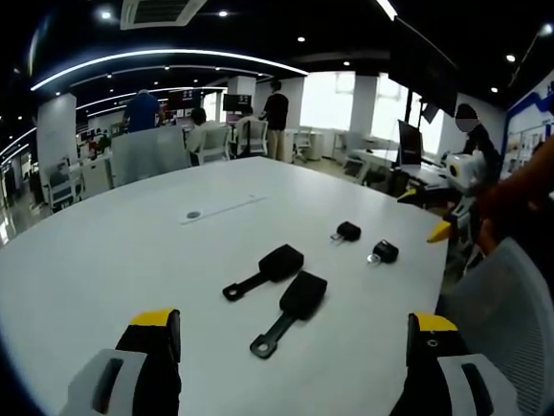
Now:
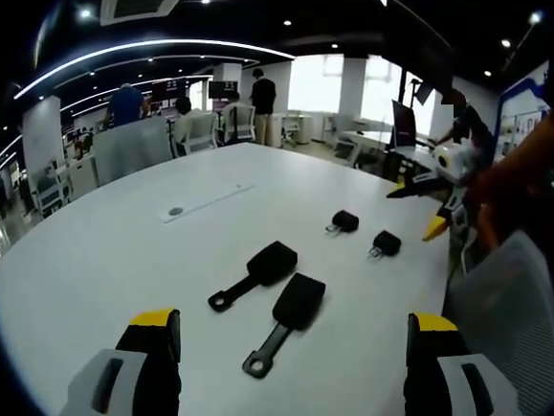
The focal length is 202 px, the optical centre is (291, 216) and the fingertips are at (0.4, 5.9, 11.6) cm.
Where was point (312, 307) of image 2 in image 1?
[314, 300]
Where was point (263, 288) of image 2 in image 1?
[272, 284]
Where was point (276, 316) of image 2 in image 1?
[282, 307]
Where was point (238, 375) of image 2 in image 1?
[245, 355]
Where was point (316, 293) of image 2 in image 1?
[318, 289]
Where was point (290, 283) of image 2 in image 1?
[296, 279]
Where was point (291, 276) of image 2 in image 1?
[297, 273]
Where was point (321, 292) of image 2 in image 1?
[324, 288]
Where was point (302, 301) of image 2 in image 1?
[306, 295]
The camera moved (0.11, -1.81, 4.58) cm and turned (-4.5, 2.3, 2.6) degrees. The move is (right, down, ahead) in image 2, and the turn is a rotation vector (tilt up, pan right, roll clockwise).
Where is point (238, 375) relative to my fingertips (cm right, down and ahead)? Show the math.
Same point in image 1: (245, 355)
Lens distortion: too large to triangulate
Depth ≈ 17.2 cm
Right of the camera ≈ -6.0 cm
Down from the camera ≈ 17.9 cm
From the fingertips = (right, down, depth) − fingertips = (-6.0, 17.9, 17.2) − (0.4, 5.9, 11.6) = (-6.4, 12.0, 5.6) cm
Between the fingers? no
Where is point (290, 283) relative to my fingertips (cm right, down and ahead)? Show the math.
Same point in image 1: (296, 279)
Lens distortion: small
Without the rotation = (296, 279) rotated by (4.5, -2.3, -2.6) degrees = (290, 262)
Shift in y = 262 − 283 = -21 px
Pixels from centre = 262 − 216 = 46 px
Depth = (focal length × move down − pixels from centre × move ahead) / shift = (202 × (-1.81) − 46 × 4.58) / (-21) = (-365.62 − 210.68) / (-21) = -576.3 / (-21) = 27.4 cm
Right of the camera ≈ -0.2 cm
Down from the camera ≈ 9.4 cm
From the fingertips = (right, down, depth) − fingertips = (-0.2, 9.4, 27.4) − (0.4, 5.9, 11.6) = (-0.6, 3.5, 15.8) cm
Between the fingers? no
